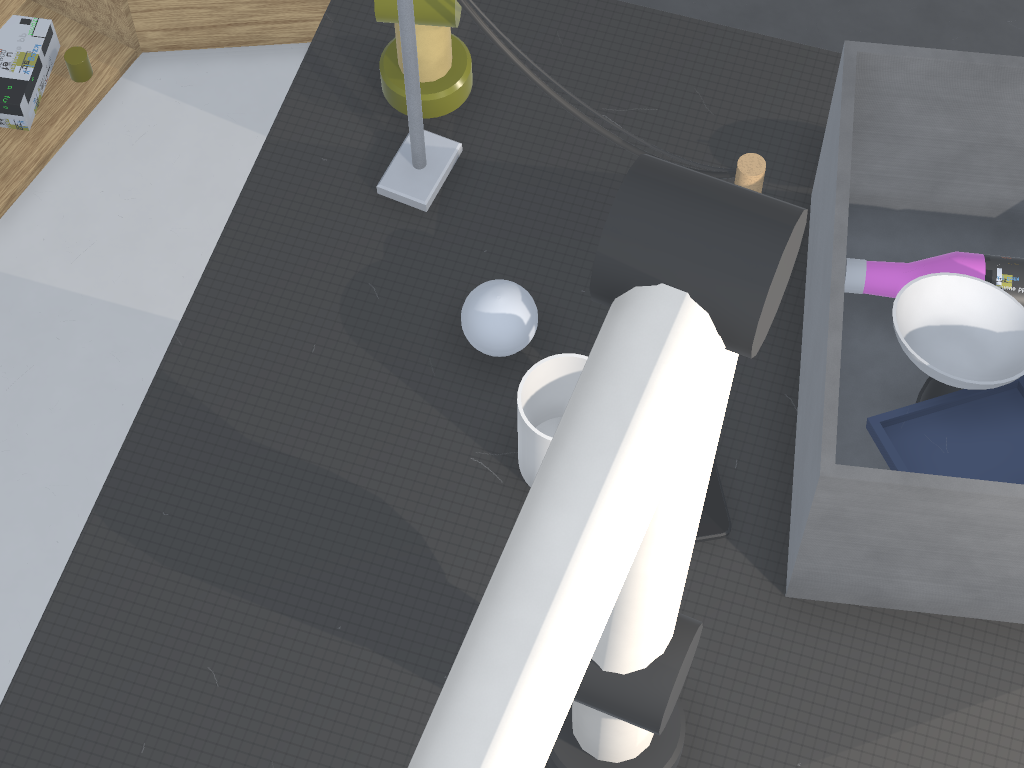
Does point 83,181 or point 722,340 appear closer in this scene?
point 722,340

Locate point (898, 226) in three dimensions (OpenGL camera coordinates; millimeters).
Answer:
(349, 142, -1752)

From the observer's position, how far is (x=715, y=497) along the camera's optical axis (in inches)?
63.58

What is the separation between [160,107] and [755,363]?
4.872 feet

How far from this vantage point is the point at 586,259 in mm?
1742

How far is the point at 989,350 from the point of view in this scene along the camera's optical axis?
5.335 feet

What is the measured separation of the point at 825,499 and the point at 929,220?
435mm

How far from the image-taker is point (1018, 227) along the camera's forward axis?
5.742ft

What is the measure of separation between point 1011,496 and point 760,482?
11.48 inches

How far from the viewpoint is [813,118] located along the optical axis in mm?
1816

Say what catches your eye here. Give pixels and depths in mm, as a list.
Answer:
- tray (957,435): 1584 mm

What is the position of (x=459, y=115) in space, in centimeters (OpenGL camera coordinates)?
(-4.9, 25.2, -182.3)

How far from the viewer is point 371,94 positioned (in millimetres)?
1836

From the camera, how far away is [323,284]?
173.2cm

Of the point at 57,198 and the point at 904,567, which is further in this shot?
the point at 57,198

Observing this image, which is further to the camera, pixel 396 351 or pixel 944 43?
pixel 944 43

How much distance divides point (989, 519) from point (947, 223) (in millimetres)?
421

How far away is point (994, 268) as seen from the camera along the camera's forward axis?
5.440ft
